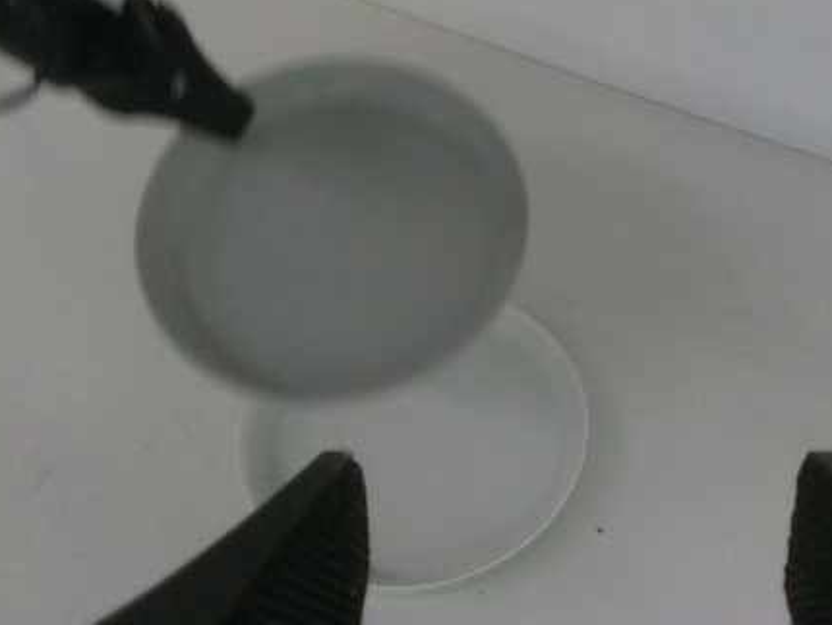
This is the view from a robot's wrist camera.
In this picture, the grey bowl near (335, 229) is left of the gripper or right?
left
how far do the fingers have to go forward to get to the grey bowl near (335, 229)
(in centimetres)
32.3
